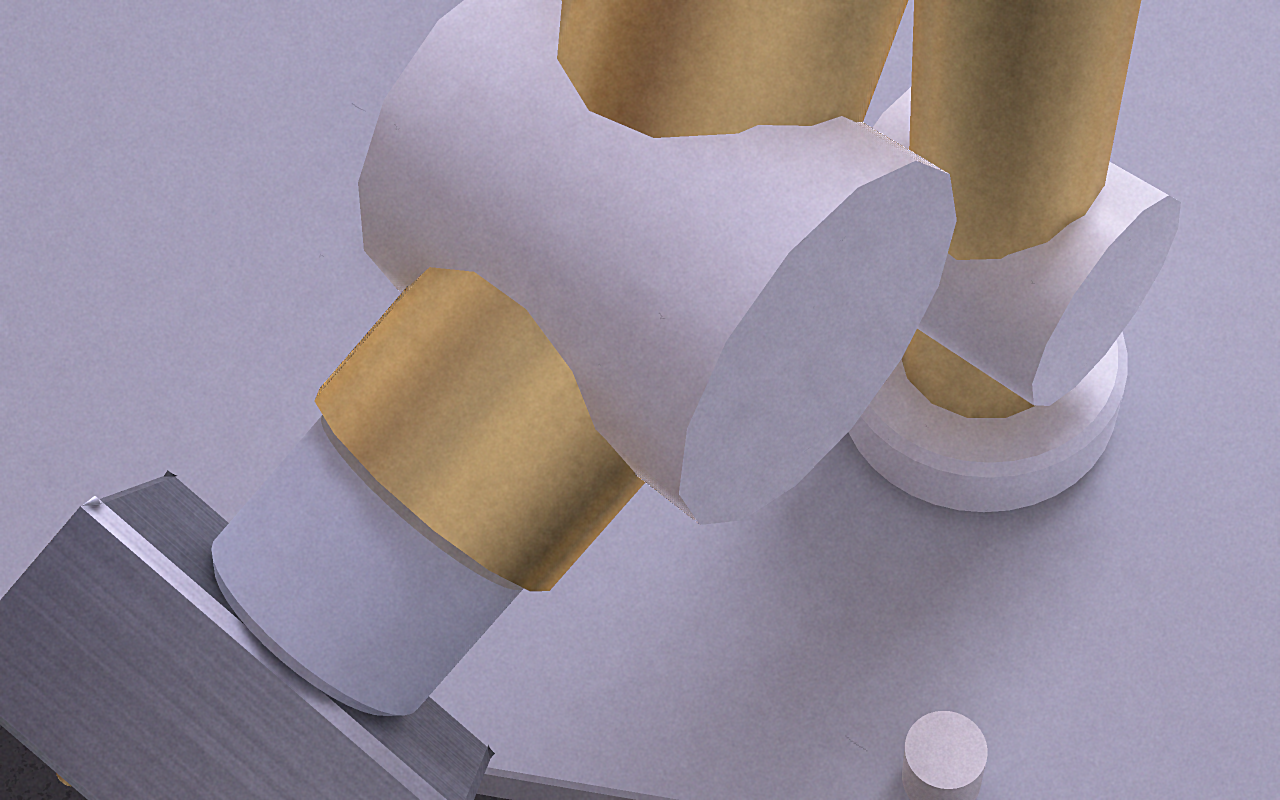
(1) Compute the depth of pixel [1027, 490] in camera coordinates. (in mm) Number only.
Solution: 614
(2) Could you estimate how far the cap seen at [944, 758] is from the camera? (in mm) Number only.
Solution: 550
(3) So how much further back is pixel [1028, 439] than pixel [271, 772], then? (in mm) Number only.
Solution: 284
